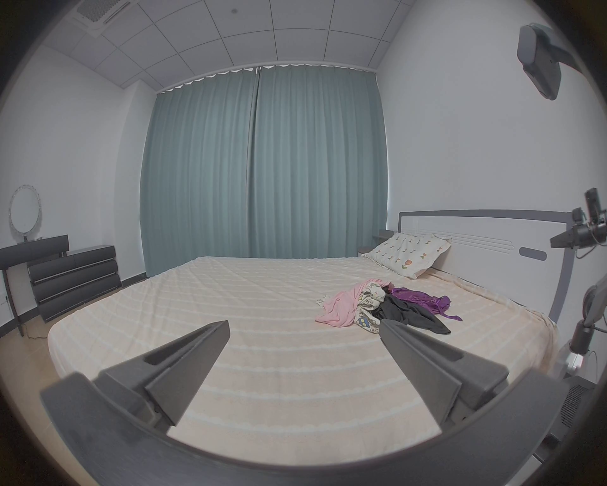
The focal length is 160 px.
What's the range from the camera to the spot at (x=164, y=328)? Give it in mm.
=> ~425 millimetres.
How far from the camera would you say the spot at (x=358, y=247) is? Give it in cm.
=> ~193.2 centimetres.
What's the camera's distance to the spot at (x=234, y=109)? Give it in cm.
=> ~160.2 centimetres.
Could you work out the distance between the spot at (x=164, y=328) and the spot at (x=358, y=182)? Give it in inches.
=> ~79.9 inches.
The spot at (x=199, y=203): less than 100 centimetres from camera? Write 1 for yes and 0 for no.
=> 0
